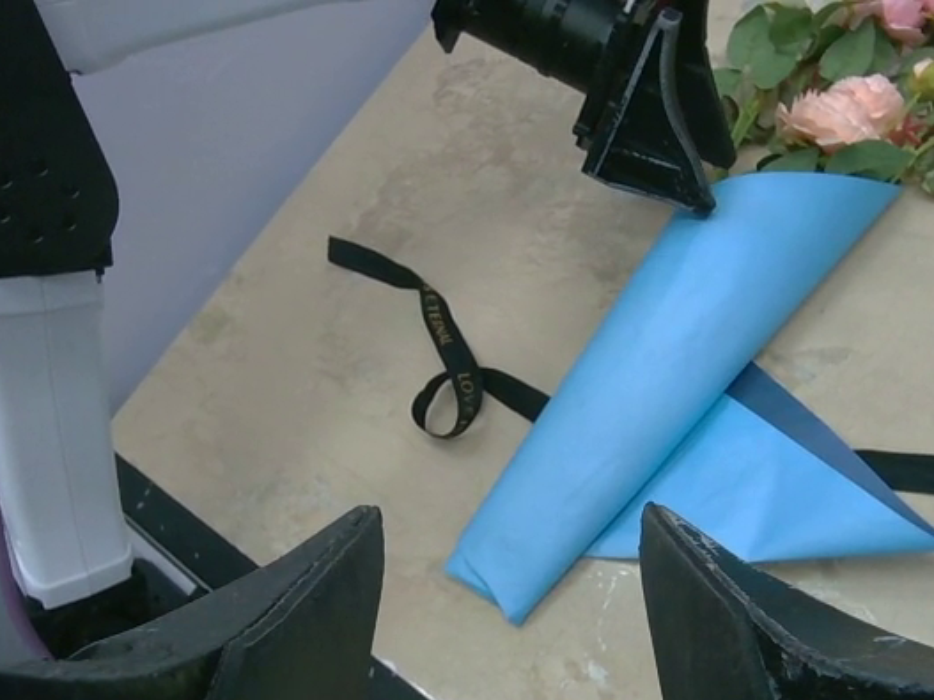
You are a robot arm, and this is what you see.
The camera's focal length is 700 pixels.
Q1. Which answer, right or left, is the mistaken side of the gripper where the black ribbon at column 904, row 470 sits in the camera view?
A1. Left

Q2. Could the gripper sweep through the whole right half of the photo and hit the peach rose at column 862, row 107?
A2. Yes

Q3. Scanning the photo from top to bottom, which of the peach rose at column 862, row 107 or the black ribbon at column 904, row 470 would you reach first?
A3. The peach rose

